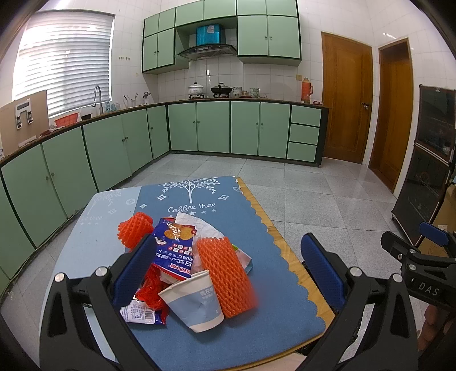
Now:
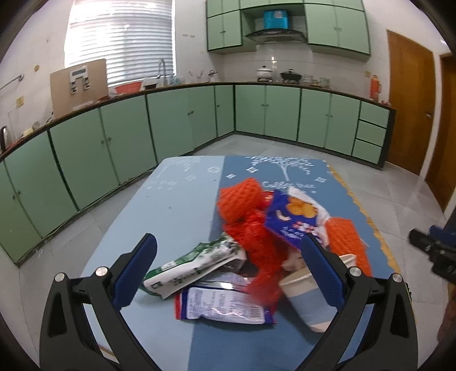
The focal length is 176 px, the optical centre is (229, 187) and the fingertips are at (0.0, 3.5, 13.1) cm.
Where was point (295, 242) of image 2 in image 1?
[161, 262]
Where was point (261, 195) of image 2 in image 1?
[147, 225]
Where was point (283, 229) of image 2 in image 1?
[158, 252]
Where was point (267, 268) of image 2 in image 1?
[148, 282]
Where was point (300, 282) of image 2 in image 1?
[168, 292]
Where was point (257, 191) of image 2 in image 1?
[142, 223]
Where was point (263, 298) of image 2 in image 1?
[151, 304]
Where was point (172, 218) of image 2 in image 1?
[97, 248]
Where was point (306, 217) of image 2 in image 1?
[182, 239]
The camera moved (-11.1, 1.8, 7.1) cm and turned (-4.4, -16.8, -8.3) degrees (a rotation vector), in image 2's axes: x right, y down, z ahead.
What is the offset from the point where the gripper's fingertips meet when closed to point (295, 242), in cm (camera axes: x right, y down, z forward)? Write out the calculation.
In image 1: (161, 262)
Lens distortion: too large to triangulate
Depth ≈ 17.2 cm
Right of the camera ≈ 7.1 cm
Down from the camera ≈ 5.9 cm
From the fingertips = (right, down, depth) - fingertips = (7.1, 5.9, 17.2) - (0.0, 3.5, 13.1) = (7.1, 2.4, 4.1) cm
If I closed now, would that point be between the fingertips? no
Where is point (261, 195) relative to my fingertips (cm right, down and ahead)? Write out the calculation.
In image 1: (147, 225)
Lens distortion: too large to triangulate
Depth ≈ 24.6 cm
Right of the camera ≈ 4.6 cm
Down from the camera ≈ 1.2 cm
From the fingertips = (right, down, depth) - fingertips = (4.6, 1.2, 24.6) - (0.0, 3.5, 13.1) = (4.6, -2.3, 11.5) cm
If I closed now, would that point be between the fingertips? no
